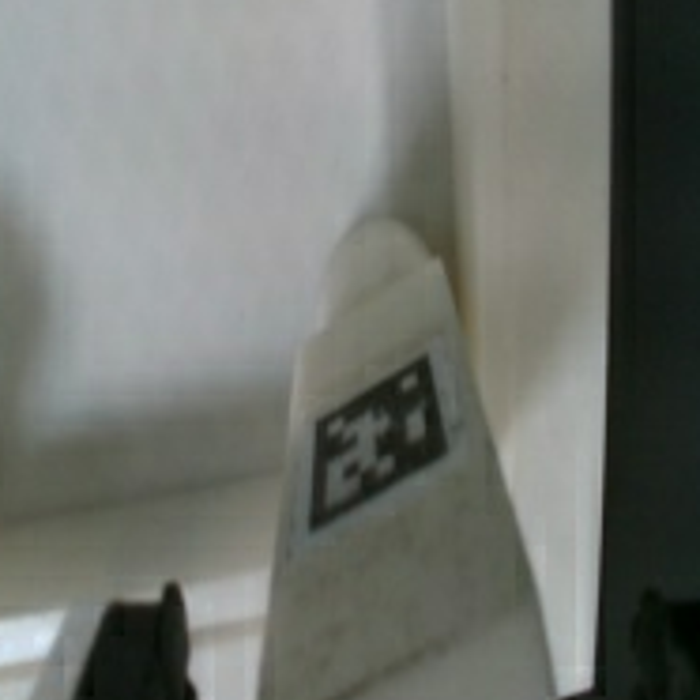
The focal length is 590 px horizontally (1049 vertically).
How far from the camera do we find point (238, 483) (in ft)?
0.510

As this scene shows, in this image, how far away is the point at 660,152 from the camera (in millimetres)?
142

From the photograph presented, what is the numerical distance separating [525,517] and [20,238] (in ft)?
0.399

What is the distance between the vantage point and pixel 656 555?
0.167 meters

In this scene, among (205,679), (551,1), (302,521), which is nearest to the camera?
(302,521)

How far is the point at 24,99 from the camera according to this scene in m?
0.135

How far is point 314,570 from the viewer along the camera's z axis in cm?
7.8

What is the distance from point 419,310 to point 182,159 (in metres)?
0.063

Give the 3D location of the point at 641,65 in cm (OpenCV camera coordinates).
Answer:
(6.9, -3.8, 13.8)

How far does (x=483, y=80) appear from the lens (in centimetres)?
11.1

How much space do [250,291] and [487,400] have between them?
5.9 cm

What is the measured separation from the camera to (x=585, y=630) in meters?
0.139

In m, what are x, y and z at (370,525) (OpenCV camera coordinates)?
(0.003, 0.013, 0.078)

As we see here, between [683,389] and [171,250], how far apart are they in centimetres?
13.3

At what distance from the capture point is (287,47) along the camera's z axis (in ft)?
0.438

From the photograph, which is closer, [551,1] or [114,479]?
[551,1]

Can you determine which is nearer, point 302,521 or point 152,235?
point 302,521

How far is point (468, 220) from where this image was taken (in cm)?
12.3

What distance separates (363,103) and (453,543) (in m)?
0.081

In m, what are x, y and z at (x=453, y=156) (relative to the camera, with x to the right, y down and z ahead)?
(0.024, -0.026, 0.138)

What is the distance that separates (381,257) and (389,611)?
0.069 metres

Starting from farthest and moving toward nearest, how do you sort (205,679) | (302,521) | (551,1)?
(205,679) → (551,1) → (302,521)

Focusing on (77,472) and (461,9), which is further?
(77,472)
